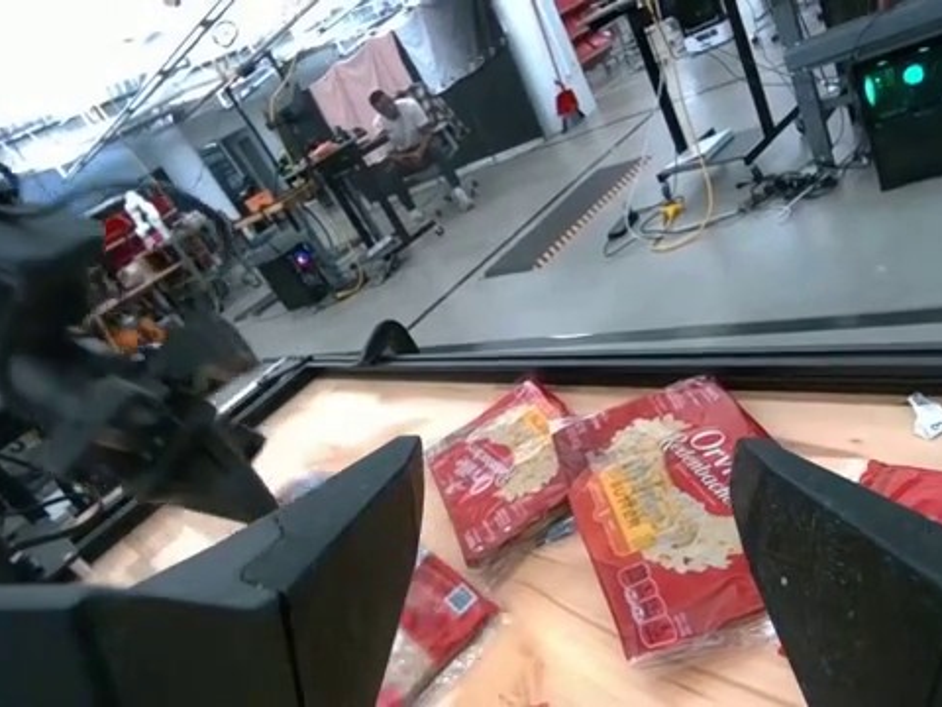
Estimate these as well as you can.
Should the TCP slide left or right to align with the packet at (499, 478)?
left

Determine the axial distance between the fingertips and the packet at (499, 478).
roughly 0.250 m

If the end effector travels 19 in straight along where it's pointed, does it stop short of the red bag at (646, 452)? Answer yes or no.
no

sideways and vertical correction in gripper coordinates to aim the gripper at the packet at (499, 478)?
0.027 m to the left; 0.158 m down

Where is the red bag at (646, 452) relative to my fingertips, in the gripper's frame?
0.056 m to the right; 0.116 m down; 0.208 m forward

